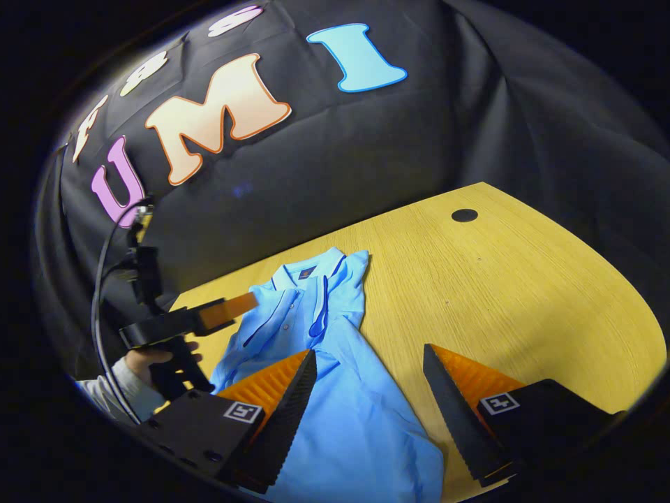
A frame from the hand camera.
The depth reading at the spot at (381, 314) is 283 millimeters.
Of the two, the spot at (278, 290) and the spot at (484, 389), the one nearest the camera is the spot at (484, 389).
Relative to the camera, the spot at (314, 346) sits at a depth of 267 millimeters.
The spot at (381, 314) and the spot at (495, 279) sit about 167 millimeters from each other.
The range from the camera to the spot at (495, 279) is 238 millimeters.
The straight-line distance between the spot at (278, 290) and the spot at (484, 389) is 401 millimeters.
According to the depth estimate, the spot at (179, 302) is 591 millimeters from the camera.
